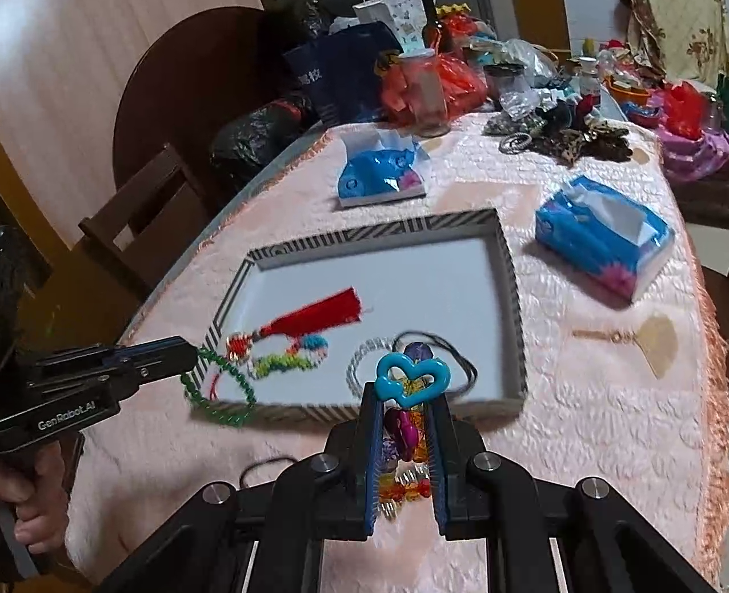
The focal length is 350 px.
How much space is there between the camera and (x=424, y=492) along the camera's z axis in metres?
0.227

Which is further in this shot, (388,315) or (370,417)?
(388,315)

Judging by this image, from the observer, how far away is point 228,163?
89.5cm

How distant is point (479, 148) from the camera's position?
554mm

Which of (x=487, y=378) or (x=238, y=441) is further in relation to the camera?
(x=238, y=441)

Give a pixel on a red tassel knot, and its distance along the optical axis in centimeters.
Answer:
(323, 313), 38.5 centimeters

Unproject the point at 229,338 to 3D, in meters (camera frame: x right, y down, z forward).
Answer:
(-0.164, 0.050, 0.406)

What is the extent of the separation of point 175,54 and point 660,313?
147.6cm

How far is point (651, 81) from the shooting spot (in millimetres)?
1421

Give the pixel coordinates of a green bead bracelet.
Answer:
[215,390]

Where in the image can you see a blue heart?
(413, 378)

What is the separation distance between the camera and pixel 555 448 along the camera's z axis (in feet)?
0.708

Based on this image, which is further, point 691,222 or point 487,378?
point 691,222

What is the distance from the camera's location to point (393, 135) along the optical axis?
47.7 centimetres

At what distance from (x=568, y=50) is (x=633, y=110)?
1.232 metres

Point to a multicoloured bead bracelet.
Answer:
(290, 356)

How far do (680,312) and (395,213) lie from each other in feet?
1.250

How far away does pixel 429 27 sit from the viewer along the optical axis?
679 millimetres

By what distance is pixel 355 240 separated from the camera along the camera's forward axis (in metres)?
0.431

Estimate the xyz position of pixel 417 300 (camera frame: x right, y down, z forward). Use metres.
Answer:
(0.055, 0.004, 0.358)

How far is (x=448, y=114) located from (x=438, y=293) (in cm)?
47.8
